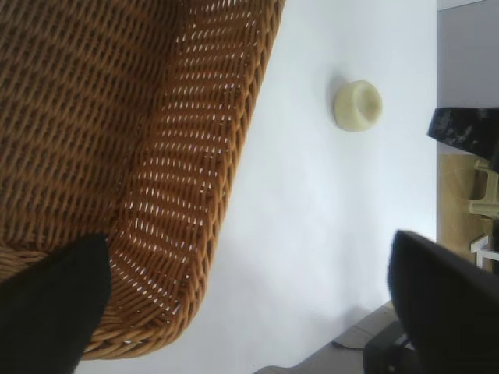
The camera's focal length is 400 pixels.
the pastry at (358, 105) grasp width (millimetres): 58
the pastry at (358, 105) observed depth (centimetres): 46
